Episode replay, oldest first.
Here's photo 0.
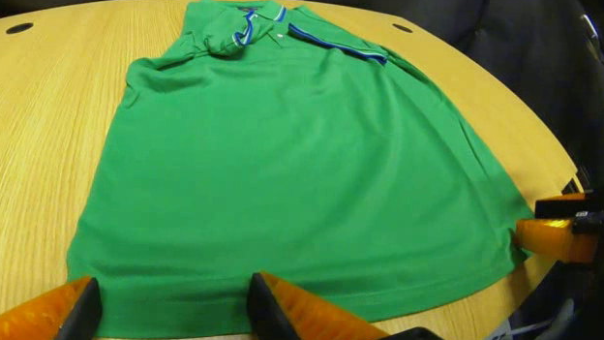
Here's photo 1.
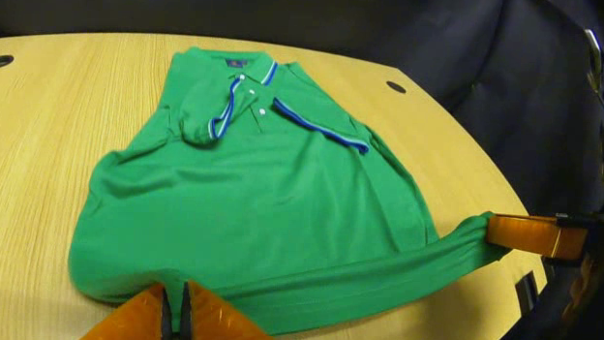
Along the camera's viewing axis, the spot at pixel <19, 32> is 354 millimeters out.
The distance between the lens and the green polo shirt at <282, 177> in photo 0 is 196 millimeters.
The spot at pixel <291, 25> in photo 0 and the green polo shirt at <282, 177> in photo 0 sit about 295 millimeters from each other.
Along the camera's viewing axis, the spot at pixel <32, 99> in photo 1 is 259 millimeters out.
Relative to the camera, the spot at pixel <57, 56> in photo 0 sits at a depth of 249 millimeters.
